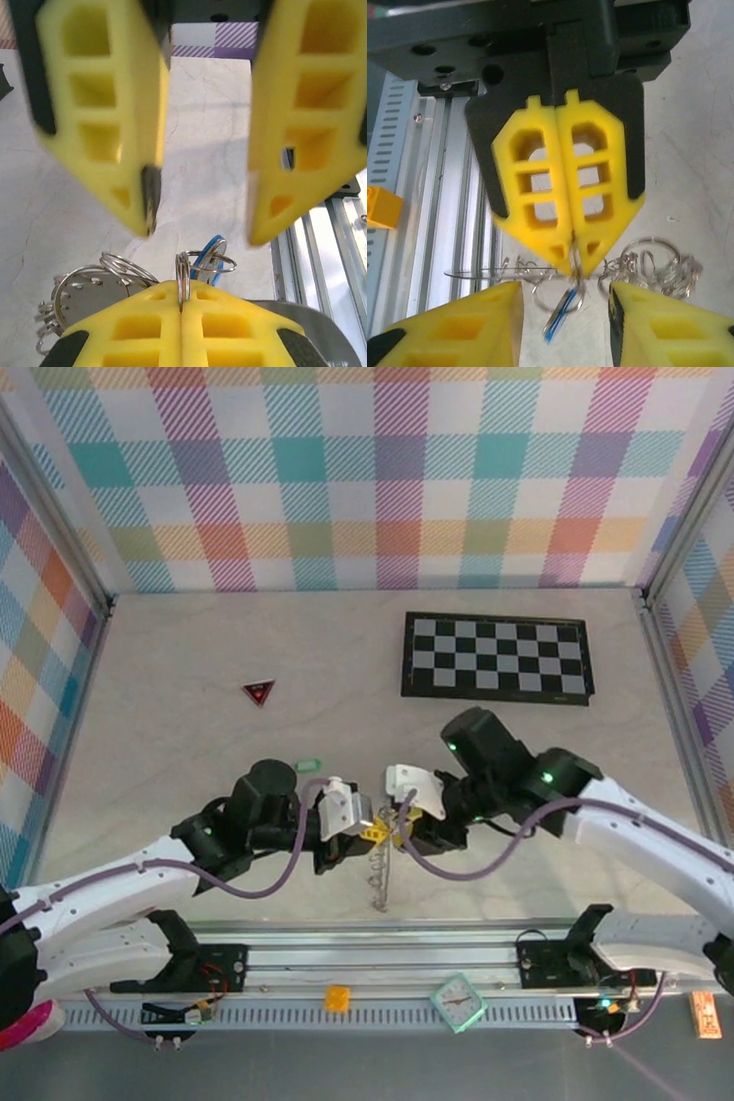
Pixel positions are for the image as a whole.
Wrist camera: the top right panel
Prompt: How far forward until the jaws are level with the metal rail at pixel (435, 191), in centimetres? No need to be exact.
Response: 21 centimetres or so.

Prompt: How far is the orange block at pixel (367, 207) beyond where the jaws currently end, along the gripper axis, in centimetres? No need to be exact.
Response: Approximately 16 centimetres.

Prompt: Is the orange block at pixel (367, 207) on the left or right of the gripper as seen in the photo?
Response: That's left.

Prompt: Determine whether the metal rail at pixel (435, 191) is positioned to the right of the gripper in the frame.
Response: no

